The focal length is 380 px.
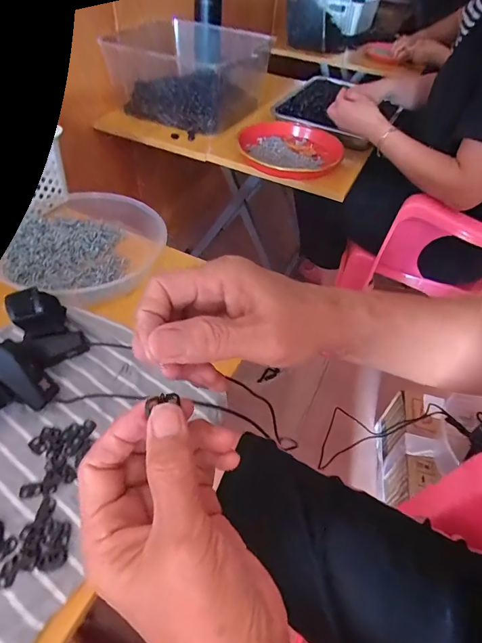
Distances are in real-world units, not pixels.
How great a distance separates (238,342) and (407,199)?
65.4cm

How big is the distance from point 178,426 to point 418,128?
40.97 inches

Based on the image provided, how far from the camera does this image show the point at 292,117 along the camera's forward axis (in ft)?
2.85

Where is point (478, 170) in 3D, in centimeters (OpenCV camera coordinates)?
(39.4, -25.1, 62.4)

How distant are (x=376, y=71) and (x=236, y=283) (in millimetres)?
1703

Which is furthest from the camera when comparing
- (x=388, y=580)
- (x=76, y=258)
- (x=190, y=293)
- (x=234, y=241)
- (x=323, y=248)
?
(x=234, y=241)

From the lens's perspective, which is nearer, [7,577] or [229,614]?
[229,614]

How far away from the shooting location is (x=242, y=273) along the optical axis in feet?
0.65

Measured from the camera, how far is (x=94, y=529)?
0.549 ft

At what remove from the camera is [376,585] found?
13.87 inches

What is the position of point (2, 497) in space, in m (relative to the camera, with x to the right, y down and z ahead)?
(-0.206, 0.152, 0.325)

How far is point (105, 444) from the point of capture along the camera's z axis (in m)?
0.18

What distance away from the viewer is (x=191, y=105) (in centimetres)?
86.9

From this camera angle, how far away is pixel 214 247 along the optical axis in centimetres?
118.2

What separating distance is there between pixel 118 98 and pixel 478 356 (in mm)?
983

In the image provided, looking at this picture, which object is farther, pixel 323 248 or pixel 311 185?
pixel 323 248

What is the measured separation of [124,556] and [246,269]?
0.14 metres

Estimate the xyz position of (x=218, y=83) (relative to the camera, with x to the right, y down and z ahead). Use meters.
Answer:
(-0.051, -0.538, 0.852)

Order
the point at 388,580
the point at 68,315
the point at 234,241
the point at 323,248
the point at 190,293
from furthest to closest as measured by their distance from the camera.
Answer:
1. the point at 234,241
2. the point at 323,248
3. the point at 68,315
4. the point at 388,580
5. the point at 190,293

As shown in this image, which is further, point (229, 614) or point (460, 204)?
point (460, 204)

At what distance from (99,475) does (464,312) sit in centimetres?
26.7

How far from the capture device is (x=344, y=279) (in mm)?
984

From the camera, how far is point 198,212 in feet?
3.53
